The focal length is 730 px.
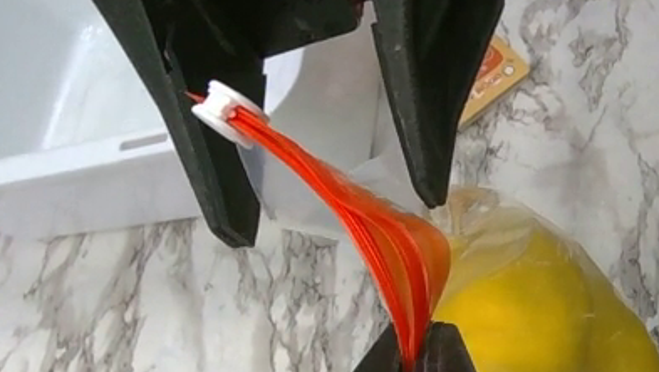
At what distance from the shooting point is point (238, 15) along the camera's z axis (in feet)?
0.811

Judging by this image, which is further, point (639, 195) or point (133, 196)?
point (133, 196)

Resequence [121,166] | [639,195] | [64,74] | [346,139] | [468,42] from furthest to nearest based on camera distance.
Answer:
[64,74]
[346,139]
[121,166]
[639,195]
[468,42]

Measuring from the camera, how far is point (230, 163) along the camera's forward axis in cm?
21.9

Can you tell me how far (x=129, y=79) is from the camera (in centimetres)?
76.9

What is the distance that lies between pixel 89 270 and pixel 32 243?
0.293ft

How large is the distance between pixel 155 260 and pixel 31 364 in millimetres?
141

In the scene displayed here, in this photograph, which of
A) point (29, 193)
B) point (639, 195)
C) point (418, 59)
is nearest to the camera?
point (418, 59)

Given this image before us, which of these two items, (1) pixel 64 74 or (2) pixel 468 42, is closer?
(2) pixel 468 42

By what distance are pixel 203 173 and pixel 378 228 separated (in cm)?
8.8

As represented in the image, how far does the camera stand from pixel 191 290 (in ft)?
1.974

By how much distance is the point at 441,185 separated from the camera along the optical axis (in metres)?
0.191

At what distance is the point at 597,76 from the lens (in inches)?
19.87

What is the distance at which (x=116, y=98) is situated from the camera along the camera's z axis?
0.767m

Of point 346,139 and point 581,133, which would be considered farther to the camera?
point 346,139

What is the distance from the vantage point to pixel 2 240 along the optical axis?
0.755m

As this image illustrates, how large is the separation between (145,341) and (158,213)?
0.340ft

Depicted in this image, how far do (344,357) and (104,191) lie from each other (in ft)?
0.735

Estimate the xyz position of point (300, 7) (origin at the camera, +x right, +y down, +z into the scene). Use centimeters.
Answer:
(-0.8, -5.7, 24.3)

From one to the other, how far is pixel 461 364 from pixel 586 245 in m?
0.365

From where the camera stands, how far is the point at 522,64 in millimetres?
537

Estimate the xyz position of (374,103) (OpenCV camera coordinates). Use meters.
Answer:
(0.038, -0.065, 0.583)

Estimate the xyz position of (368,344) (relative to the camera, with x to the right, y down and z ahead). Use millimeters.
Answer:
(27, 110, 499)
